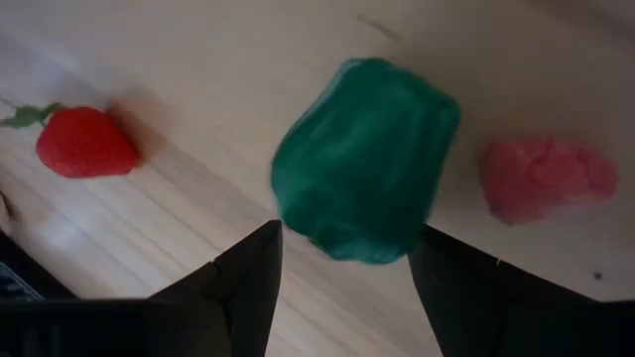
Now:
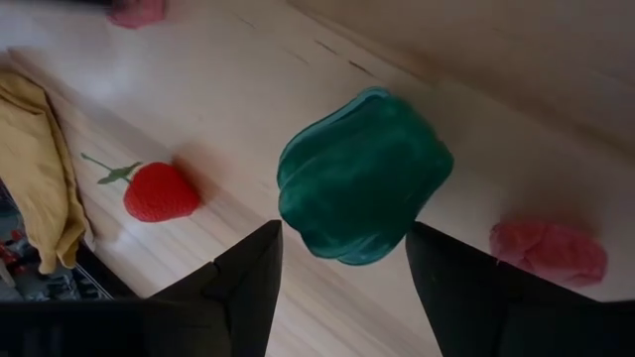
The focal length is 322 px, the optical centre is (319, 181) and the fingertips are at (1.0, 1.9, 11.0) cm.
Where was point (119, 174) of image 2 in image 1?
[30, 114]
